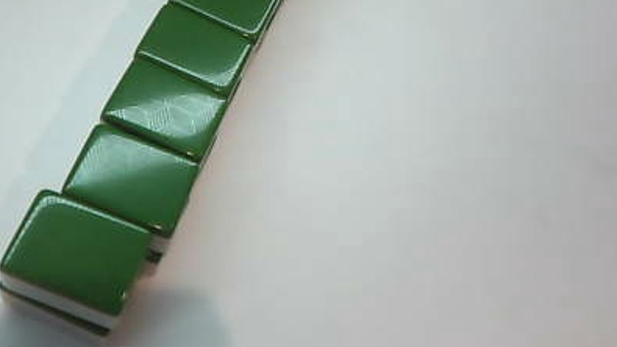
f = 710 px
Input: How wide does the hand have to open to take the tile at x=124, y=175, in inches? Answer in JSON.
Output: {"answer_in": 1.7}
